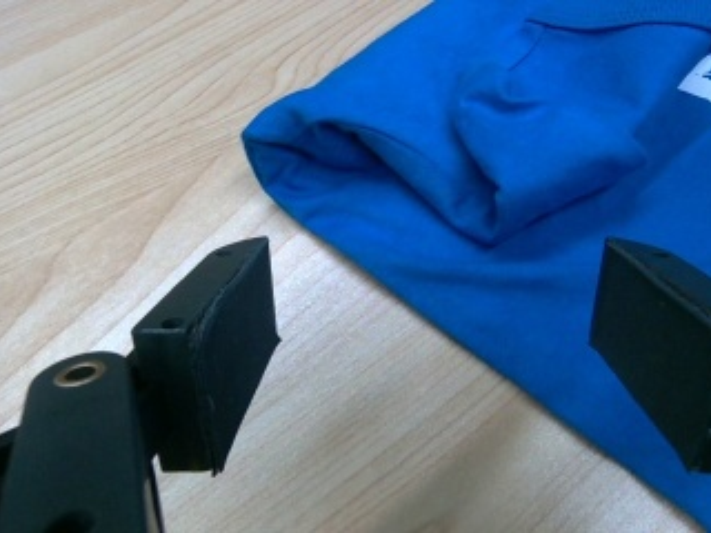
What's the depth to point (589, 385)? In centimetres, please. 12.3 centimetres
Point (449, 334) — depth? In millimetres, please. 134 millimetres
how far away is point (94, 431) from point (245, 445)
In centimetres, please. 7.5 centimetres
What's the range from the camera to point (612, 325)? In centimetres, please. 8.0 centimetres
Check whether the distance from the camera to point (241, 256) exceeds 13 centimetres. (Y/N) N
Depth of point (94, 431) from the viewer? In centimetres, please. 5.6 centimetres
